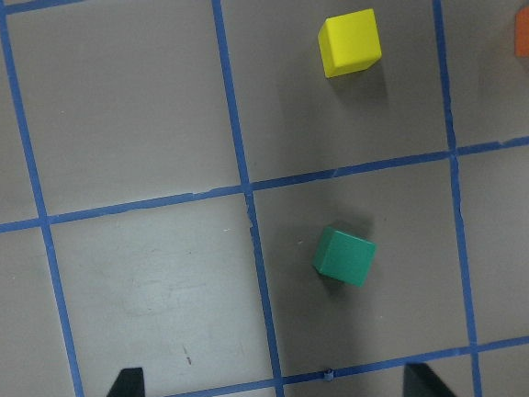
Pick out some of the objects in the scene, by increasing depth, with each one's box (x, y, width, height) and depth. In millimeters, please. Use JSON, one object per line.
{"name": "yellow cube", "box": [318, 9, 63, 69], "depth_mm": 430}
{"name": "green cube", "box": [313, 226, 64, 61], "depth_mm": 450}

